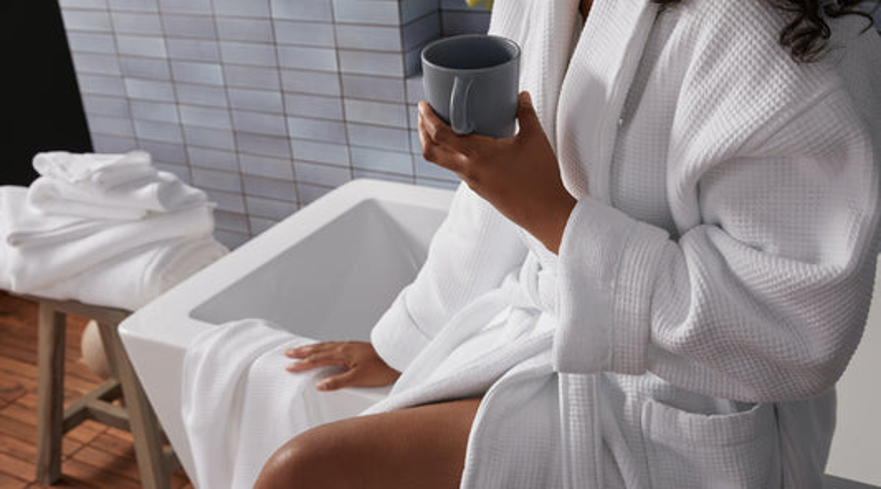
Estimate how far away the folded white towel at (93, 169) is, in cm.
166.2
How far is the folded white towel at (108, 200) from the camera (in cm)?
164.3
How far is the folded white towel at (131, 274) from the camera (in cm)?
160.6
